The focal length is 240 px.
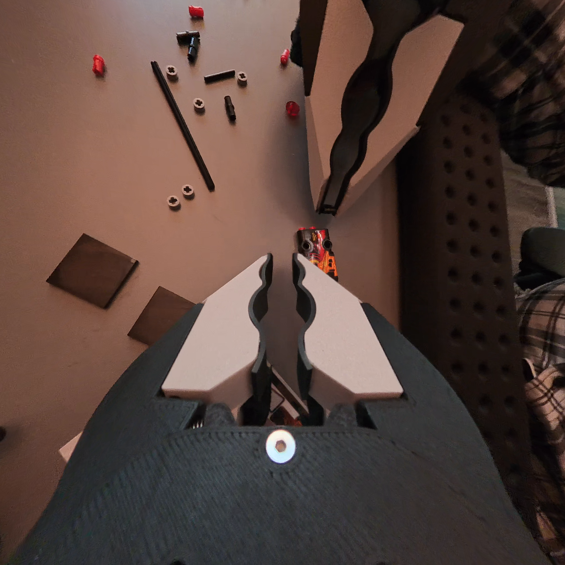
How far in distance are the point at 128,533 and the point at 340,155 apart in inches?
8.72

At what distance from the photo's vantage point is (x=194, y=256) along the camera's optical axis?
0.496 feet

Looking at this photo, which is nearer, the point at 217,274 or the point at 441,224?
the point at 217,274

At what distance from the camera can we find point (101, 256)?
0.446 feet

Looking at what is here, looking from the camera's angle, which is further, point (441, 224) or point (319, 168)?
point (441, 224)

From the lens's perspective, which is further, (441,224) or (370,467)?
(441,224)

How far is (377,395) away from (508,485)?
0.618 ft

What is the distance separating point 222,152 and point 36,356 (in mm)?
162

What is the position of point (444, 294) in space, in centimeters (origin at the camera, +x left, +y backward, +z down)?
(-11.6, -16.9, 0.8)

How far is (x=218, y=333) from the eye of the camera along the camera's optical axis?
8.1cm

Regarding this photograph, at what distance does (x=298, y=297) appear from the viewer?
0.354 ft

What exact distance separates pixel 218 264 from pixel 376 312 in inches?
4.07

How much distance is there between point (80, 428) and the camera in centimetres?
12.4

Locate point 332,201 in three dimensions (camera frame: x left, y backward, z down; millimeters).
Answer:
(-38, -181, -62)

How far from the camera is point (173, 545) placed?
0.124ft

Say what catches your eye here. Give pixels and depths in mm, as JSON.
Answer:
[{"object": "counter", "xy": [91, 171], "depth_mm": 144}, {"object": "long black axle", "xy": [182, 125], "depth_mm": 157}]

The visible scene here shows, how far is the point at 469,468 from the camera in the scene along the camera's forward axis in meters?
0.049

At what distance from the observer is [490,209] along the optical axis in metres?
0.199
